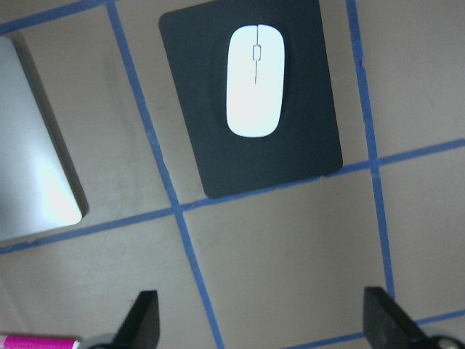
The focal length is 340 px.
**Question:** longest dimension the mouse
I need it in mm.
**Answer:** Around 114 mm

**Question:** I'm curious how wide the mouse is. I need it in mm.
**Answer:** Around 57 mm

